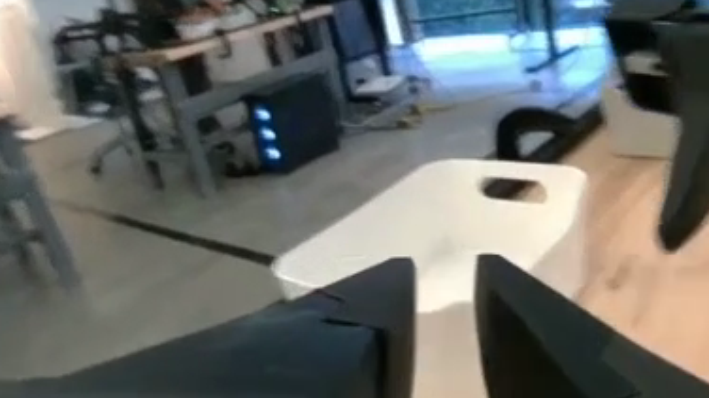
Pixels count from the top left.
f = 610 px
**Question:** How far is the white bin near [430, 221] in front of your fingers, counting only the direction they point?
(1) 67.4 cm (2) 36.7 cm
**Answer:** (2) 36.7 cm

